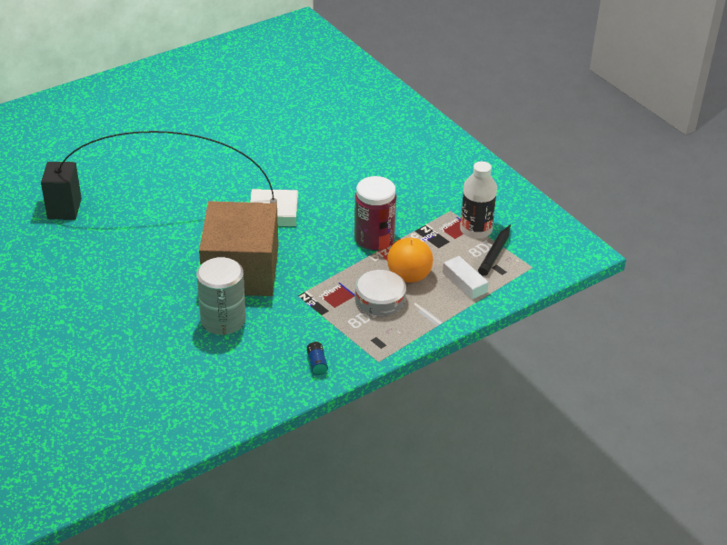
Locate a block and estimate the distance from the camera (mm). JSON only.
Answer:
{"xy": [465, 277], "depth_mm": 2169}

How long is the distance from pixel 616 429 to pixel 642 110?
136.2 centimetres

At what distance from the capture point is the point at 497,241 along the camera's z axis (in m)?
2.25

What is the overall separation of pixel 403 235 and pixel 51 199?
0.63 metres

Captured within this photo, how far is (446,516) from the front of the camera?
280.8cm

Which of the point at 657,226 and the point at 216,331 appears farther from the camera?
the point at 657,226

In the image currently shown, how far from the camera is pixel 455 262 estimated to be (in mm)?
2199

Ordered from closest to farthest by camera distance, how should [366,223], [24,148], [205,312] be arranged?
[205,312]
[366,223]
[24,148]

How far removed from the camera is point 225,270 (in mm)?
2043

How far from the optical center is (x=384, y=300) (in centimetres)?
210.8

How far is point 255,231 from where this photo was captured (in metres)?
2.14

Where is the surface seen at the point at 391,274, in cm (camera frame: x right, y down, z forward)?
(4.7, 0.4, 215.6)

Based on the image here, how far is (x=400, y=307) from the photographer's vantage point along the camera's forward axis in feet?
7.00

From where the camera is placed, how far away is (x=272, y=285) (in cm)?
214.5

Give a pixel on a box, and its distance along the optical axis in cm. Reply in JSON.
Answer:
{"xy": [243, 241], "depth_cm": 211.8}

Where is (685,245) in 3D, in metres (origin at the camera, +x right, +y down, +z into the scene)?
(0.883, -0.074, 3.523)

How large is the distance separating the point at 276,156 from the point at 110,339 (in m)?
0.56

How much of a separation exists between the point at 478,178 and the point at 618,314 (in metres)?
1.21

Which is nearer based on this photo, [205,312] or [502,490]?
[205,312]
